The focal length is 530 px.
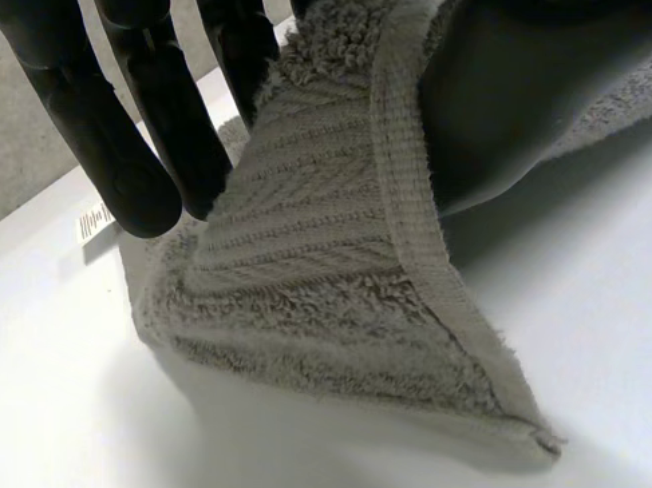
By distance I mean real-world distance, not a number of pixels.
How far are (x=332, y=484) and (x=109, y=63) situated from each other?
0.621 m

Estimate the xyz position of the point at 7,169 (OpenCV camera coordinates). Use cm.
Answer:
(-36.9, -8.7, 58.2)

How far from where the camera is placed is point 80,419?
0.729ft

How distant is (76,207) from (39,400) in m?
0.283

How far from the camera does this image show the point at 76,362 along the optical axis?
260mm

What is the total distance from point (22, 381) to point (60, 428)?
0.063 metres

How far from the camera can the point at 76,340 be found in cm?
27.7

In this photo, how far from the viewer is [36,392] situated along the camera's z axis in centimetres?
25.3

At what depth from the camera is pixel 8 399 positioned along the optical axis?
259mm

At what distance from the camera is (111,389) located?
229 mm

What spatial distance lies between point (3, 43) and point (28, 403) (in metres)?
0.483

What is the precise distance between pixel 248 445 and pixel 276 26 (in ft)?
2.341

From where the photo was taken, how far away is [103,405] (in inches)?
8.77

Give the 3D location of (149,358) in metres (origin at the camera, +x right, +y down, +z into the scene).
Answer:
(-0.080, 0.052, 0.234)

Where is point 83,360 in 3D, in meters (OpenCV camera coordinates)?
(-0.121, 0.058, 0.258)

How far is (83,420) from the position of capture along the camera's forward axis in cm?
22.1

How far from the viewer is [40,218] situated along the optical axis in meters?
0.513
